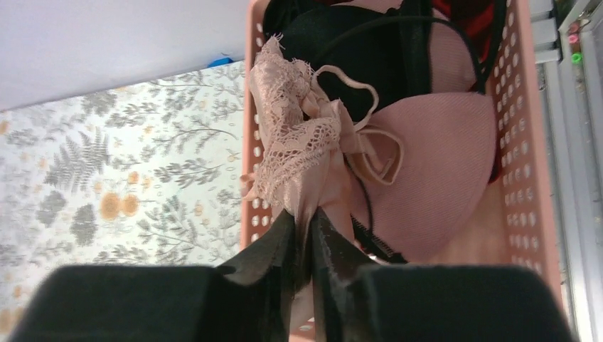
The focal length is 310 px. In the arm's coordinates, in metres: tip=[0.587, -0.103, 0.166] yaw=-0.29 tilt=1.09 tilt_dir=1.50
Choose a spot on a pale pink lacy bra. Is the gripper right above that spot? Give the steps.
Pale pink lacy bra: at (298, 142)
Going straight down, the gripper lands at: (355, 219)
Offset right in the picture: about 0.007 m (measured in the arm's xy plane; from this camera angle, the point appears left of the landing spot)
Offset up in the picture: about 0.028 m
Picture right, in the arm's axes = (cos(yaw), sin(yaw)) = (cos(-0.29), sin(-0.29)) = (0.958, -0.286)
Picture up, in the arm's axes = (-sin(yaw), cos(yaw)) = (0.286, 0.958)
Move = offset right * picture right + offset up * picture up = 0.007 * (0.958, -0.286) + 0.028 * (0.286, 0.958) = (0.015, 0.025) m
Target = tip + move = (0.587, -0.103) + (0.015, 0.025) = (0.602, -0.078) m
Length of the move = sqrt(0.015^2 + 0.025^2) = 0.029 m
Lined up (within 0.02 m)? 0.029 >= 0.02, so no
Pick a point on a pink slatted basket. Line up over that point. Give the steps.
Pink slatted basket: at (522, 179)
Going straight down, the gripper lands at: (355, 219)
Offset right in the picture: about 0.114 m
Offset up in the picture: about 0.024 m
Picture right, in the arm's axes = (cos(yaw), sin(yaw)) = (cos(-0.29), sin(-0.29)) = (0.958, -0.286)
Picture up, in the arm's axes = (-sin(yaw), cos(yaw)) = (0.286, 0.958)
Move = offset right * picture right + offset up * picture up = 0.114 * (0.958, -0.286) + 0.024 * (0.286, 0.958) = (0.116, -0.010) m
Target = tip + move = (0.587, -0.103) + (0.116, -0.010) = (0.703, -0.113) m
Length of the move = sqrt(0.116^2 + (-0.010)^2) = 0.116 m
Lined up before the move (within 0.02 m)? 0.116 >= 0.02, so no
